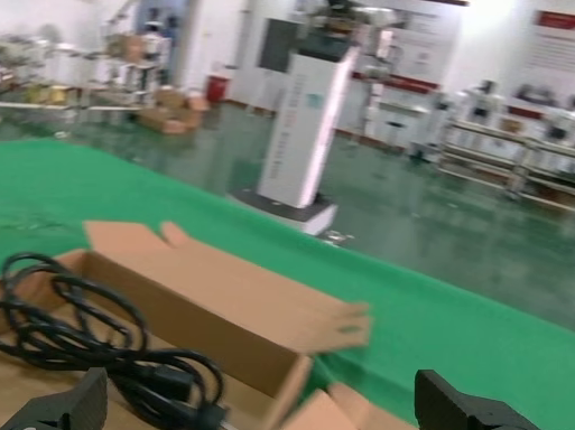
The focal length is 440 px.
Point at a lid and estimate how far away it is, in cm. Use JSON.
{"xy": [300, 318], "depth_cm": 45.5}
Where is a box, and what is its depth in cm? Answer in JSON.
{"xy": [256, 318], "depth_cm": 42.1}
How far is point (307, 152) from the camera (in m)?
2.441
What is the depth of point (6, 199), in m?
0.637
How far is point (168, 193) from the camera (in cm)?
82.0
